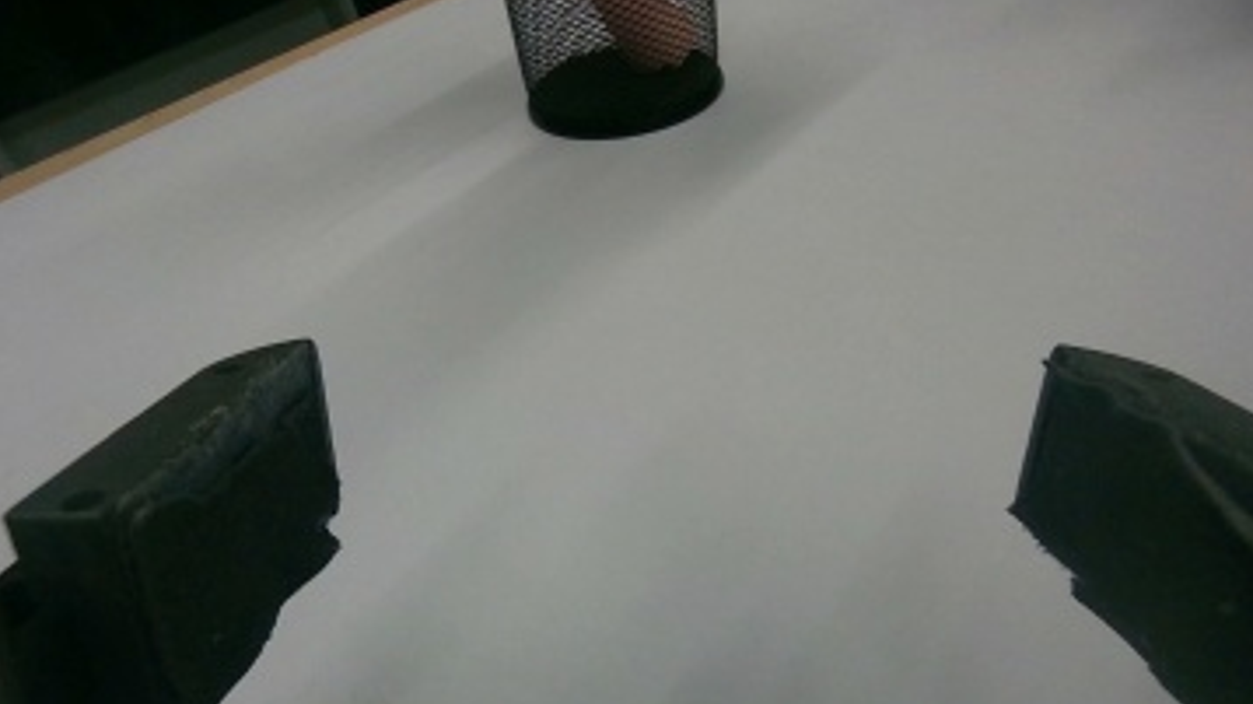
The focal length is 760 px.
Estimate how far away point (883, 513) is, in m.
0.16
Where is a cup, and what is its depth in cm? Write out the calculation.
Position in the image: (614, 54)
Edges: (519, 63), (719, 63)
Span in the image = 719 - 519 = 200 px
Real span ≈ 7.9 cm
Distance from the camera = focal length · real span / span in the image = 760 · 7.9 / 200 = 30.0 cm
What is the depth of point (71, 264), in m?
0.29
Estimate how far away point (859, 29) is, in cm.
34.4
